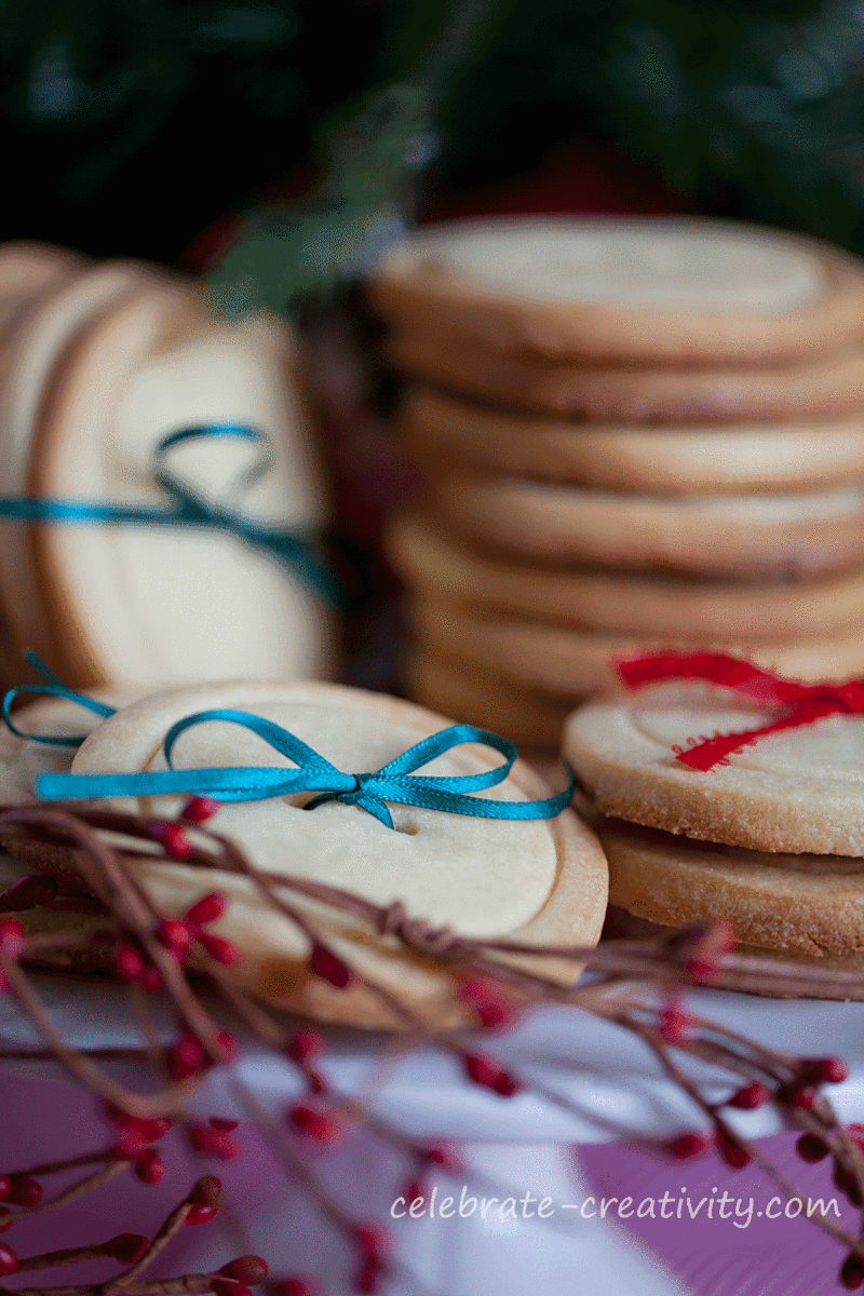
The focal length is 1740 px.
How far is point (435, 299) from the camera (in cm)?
28.9
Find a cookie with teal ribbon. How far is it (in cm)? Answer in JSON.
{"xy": [346, 832], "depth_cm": 21.0}
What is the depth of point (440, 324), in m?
0.290
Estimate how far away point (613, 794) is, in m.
0.229
